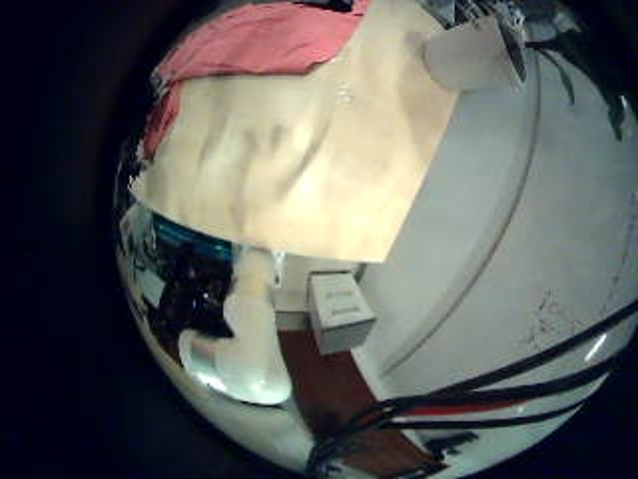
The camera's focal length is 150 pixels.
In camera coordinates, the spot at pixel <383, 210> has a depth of 381 mm.
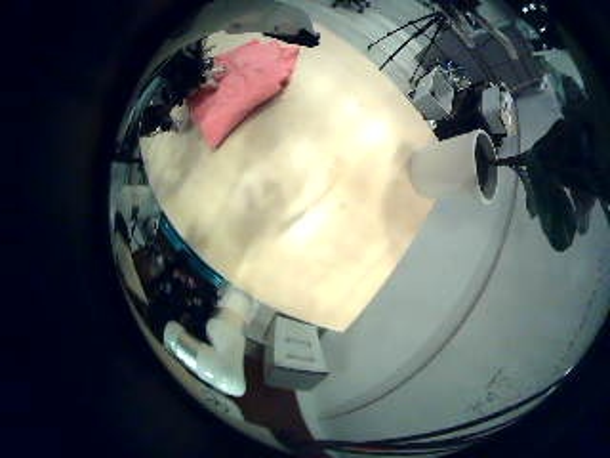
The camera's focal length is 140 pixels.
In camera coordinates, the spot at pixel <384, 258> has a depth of 417 mm.
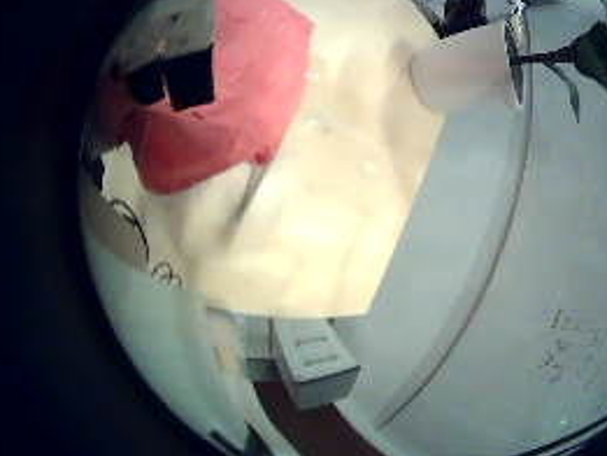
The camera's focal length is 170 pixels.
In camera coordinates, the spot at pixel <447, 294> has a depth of 575 mm.
